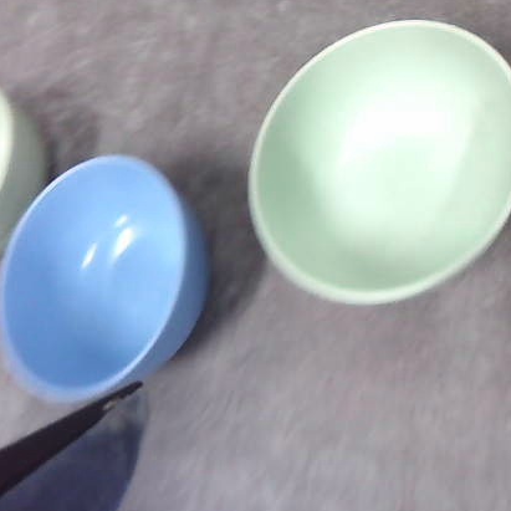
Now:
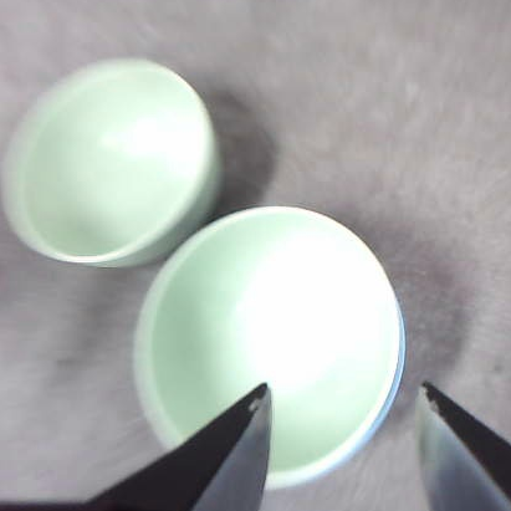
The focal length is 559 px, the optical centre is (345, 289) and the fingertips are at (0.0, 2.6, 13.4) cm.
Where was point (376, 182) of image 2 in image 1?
[177, 112]
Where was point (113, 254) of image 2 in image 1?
out of view
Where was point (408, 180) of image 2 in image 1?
[202, 100]
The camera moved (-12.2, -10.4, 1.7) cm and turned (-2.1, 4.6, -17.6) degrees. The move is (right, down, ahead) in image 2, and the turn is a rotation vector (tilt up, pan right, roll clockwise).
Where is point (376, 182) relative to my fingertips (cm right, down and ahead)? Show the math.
In image 1: (177, 112)
Lens distortion: small
Corrected for the turn = (177, 112) rotated by (2.1, -4.6, 17.6) degrees = (192, 34)
Disparity in x = 192 − 376 = -184 px
Pixels from centre = 192 − 345 = -153 px
Depth = (focal length × move right − pixels from centre × move ahead) ÷ disparity = (559 × (-12.2) − (-153) × 1.7) ÷ (-184) = (-6819.8 − (-260.1)) ÷ (-184) = -6559.7 ÷ (-184) = 35.7 cm
Right of the camera = (x − centre x) × depth ÷ focal length = (376 − 345) × 35.7 ÷ 559 = 2.0 cm
Down from the camera = (y − centre y) × depth ÷ focal length = (182 − 289) × 35.7 ÷ 559 = -6.8 cm
Offset = (right, down, depth) − fingertips = (2.0, -6.8, 35.7) − (0.0, 2.6, 13.4) = (2.0, -9.4, 22.3) cm
Between the fingers? no
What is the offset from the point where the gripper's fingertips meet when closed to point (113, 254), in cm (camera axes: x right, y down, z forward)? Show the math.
In image 1: out of view, so can't triangulate
Estimated depth ≈ 32.2 cm
Right of the camera = (x − centre x) × depth ÷ focal length = (113 − 345) × 32.2 ÷ 559 = -13.4 cm
Down from the camera = (y − centre y) × depth ÷ focal length = (254 − 289) × 32.2 ÷ 559 = -2.0 cm
Offset = (right, down, depth) − fingertips = (-13.4, -2.0, 32.2) − (0.0, 2.6, 13.4) = (-13.4, -4.6, 18.8) cm
Between the fingers? no
